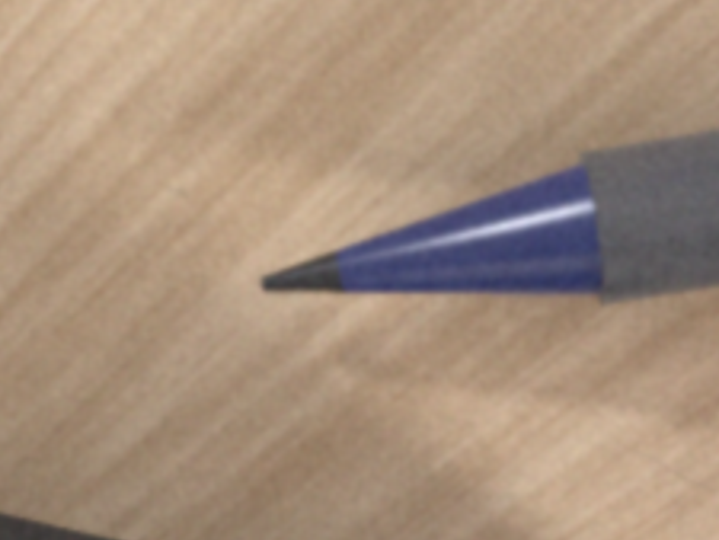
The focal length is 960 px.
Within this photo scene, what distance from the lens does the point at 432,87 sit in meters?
0.119

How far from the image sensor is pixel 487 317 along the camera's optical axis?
129 mm

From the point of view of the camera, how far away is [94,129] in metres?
0.124

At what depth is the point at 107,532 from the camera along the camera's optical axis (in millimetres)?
146

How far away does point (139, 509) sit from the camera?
144 mm

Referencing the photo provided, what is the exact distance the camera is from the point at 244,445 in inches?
5.47

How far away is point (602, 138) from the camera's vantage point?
119mm

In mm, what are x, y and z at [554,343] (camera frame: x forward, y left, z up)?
(129, -27, -10)

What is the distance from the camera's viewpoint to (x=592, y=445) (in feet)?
0.441

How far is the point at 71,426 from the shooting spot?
0.140 metres
